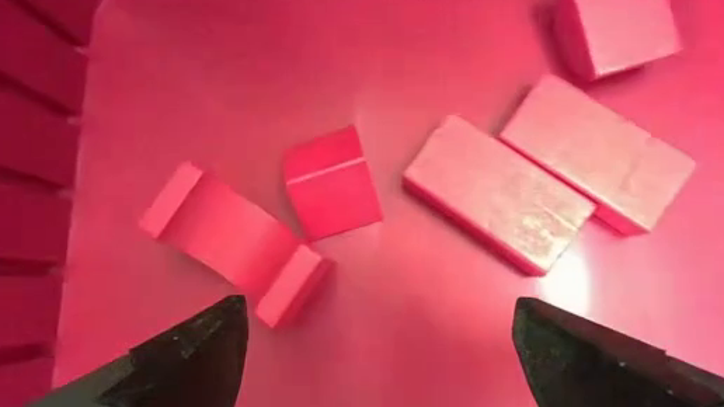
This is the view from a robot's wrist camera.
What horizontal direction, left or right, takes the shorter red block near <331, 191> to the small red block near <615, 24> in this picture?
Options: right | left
right
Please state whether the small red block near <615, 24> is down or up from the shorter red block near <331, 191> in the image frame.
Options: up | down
up
